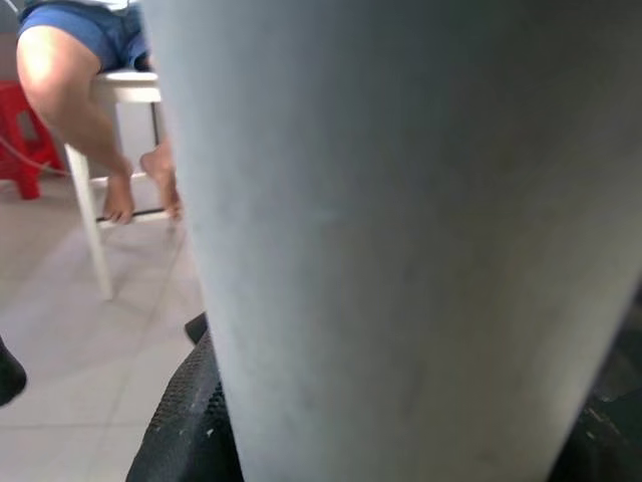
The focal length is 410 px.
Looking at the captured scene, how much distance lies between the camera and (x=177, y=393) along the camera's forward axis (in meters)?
0.06

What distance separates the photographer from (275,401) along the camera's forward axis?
0.06 metres

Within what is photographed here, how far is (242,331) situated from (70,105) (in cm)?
104.3

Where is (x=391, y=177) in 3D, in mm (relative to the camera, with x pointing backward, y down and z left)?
(-49, -7, -9)

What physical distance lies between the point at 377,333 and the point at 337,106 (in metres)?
0.03

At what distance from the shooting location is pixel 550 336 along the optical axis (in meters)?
0.06

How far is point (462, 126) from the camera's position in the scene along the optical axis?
1.86 inches

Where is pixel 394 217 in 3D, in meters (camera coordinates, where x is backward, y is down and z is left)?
(-0.051, -0.003, -0.009)

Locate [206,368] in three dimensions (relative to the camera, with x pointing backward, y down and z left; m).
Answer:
(-0.066, 0.021, 0.019)

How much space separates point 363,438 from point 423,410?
1.1 centimetres

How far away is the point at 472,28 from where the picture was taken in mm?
44

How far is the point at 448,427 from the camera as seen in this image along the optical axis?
0.197ft

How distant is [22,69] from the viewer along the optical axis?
0.85m

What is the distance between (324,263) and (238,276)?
0.54 inches

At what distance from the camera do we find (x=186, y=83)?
0.05 m

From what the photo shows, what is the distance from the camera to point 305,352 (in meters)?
0.06

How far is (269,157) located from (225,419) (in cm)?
4.1
